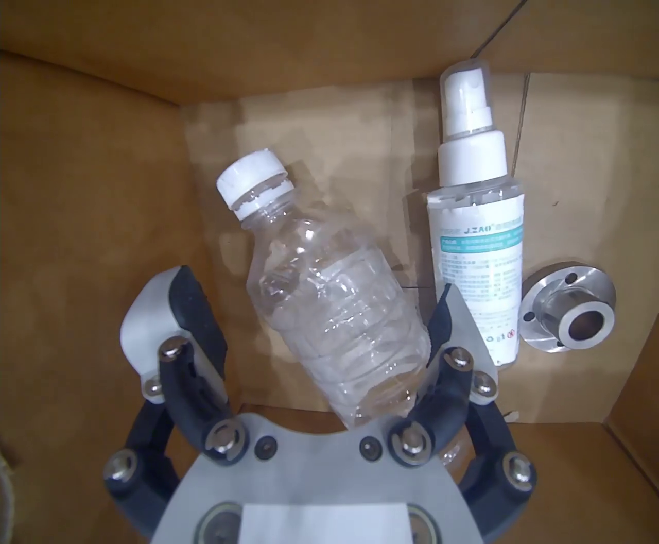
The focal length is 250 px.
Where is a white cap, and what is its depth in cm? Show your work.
Pixel: (465, 97)
Opposite edges: (461, 63), (468, 133)
Apparent size = √((468 - 461)² + (133 - 63)²) = 70 px
Actual size ≈ 3.3 cm
Depth = focal length · actual size / apparent size = 250 · 3.3 / 70 = 11.8 cm
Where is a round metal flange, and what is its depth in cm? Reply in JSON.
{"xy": [568, 301], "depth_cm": 14.2}
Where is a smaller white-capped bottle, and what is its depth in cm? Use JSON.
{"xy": [467, 155], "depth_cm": 11.4}
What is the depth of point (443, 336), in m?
0.099
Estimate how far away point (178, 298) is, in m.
0.095
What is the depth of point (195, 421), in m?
0.064
